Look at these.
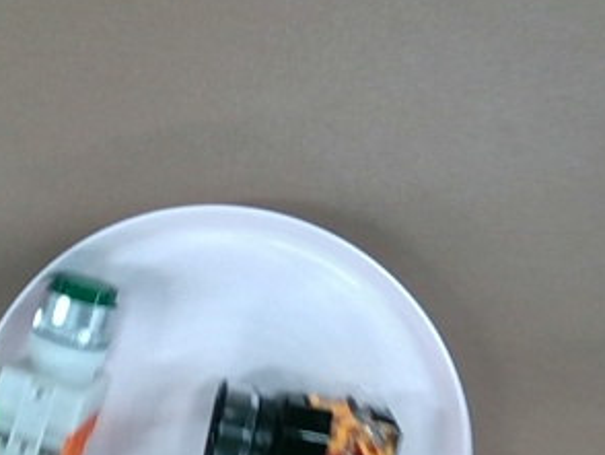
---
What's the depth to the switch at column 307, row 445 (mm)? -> 272 millimeters
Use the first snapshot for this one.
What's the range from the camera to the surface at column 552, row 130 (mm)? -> 298 millimeters
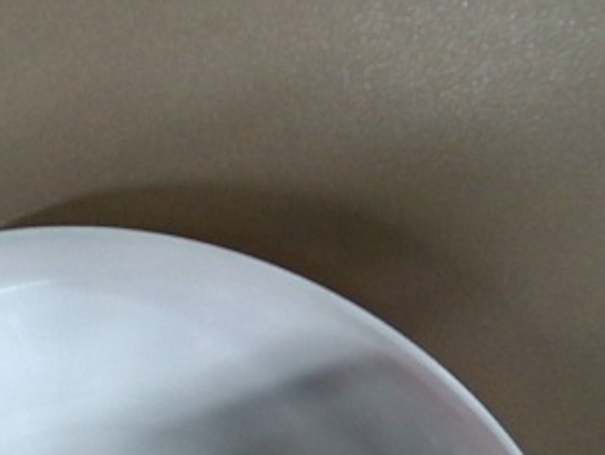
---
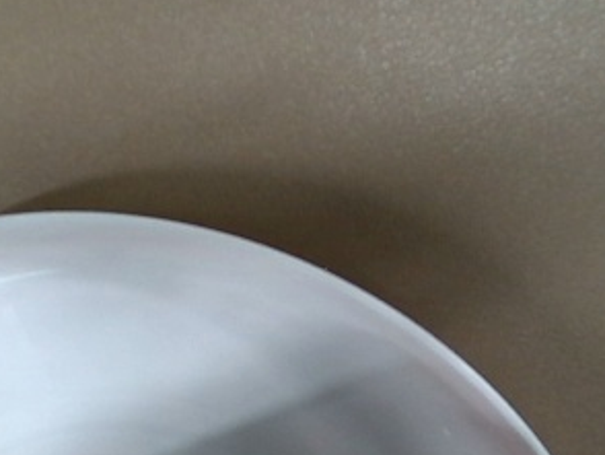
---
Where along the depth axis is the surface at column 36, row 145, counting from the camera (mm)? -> 146 millimeters
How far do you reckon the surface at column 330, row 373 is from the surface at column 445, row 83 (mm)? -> 54 millimeters
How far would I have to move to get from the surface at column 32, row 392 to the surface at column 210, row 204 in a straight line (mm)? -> 49 millimeters
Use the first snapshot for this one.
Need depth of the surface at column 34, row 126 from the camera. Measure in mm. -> 300 millimeters
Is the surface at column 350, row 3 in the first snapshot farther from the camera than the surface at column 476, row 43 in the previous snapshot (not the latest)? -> Yes
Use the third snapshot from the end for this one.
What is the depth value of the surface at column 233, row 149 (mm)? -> 300 millimeters
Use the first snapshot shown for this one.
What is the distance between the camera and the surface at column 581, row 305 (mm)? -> 301 millimeters
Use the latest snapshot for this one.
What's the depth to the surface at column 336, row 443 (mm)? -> 144 millimeters
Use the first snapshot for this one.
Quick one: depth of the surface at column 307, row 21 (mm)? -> 297 millimeters
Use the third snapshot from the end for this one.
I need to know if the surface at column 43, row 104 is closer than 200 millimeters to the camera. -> No
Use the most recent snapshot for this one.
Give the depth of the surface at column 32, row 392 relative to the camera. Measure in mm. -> 146 millimeters
